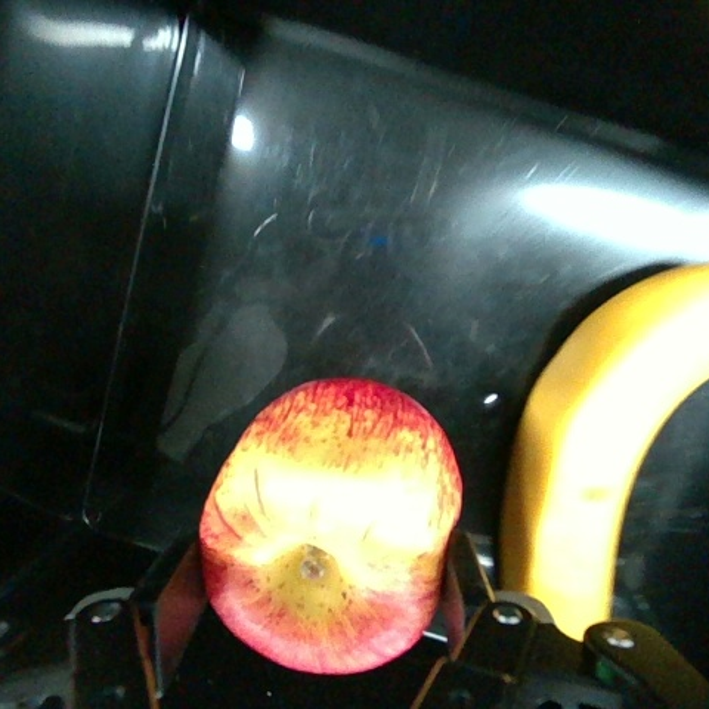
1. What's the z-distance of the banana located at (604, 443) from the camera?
18.8 cm
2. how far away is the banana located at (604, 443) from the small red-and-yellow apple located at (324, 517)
10.6 cm
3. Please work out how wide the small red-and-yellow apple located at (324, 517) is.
6.0 cm
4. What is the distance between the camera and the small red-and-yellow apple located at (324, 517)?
13.1 cm
